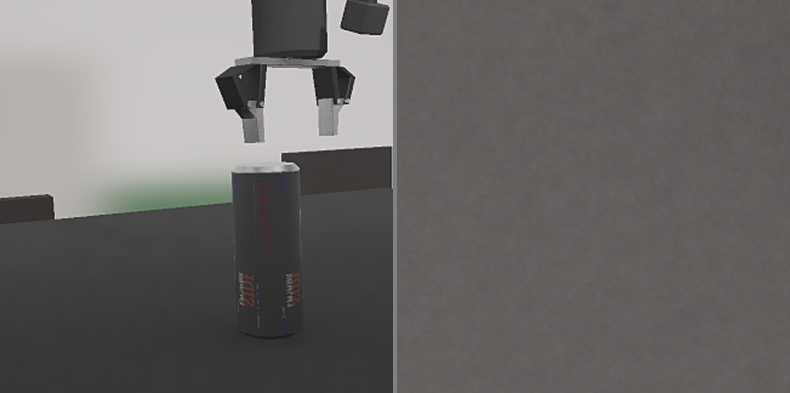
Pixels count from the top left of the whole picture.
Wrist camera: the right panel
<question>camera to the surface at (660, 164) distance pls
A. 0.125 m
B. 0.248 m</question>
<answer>B</answer>
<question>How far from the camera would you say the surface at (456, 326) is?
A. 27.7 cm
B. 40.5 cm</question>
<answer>A</answer>
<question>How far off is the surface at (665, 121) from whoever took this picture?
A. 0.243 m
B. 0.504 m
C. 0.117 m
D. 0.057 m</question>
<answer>A</answer>
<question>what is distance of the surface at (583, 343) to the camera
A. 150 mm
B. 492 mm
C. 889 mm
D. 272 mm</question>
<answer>D</answer>
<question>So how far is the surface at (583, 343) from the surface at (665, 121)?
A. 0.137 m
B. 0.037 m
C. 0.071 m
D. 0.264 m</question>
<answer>C</answer>
